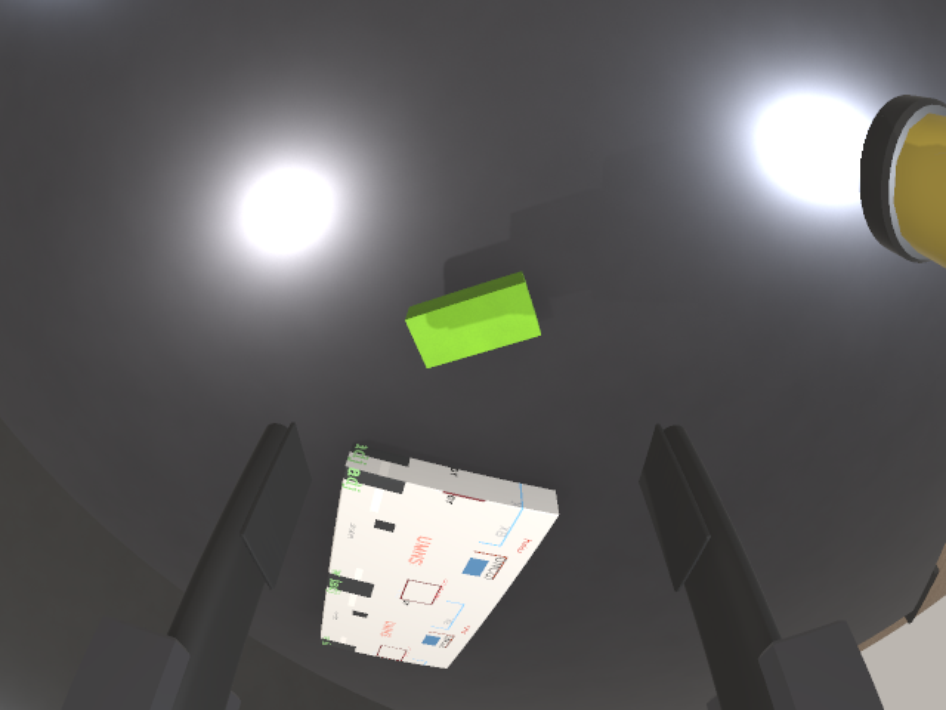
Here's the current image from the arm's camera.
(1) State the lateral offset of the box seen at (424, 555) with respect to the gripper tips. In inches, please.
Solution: left 1.2 in
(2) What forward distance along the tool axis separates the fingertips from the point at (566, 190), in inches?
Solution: around 3.6 in
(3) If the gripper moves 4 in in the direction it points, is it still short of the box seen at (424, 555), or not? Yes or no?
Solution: no
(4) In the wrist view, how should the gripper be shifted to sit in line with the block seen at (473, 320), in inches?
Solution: left 0.0 in / up 0.2 in
